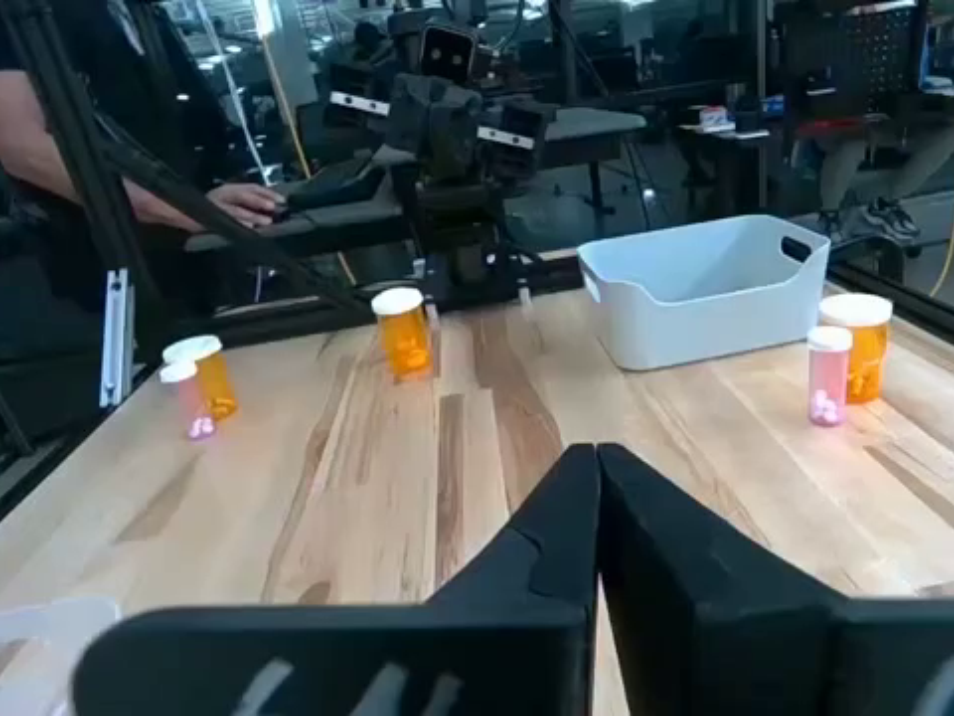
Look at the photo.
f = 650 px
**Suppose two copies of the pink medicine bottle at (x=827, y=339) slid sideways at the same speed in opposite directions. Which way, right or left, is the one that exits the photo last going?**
Left.

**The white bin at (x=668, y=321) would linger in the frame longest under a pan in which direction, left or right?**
Right.

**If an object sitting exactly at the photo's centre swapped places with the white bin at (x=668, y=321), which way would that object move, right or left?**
Right.

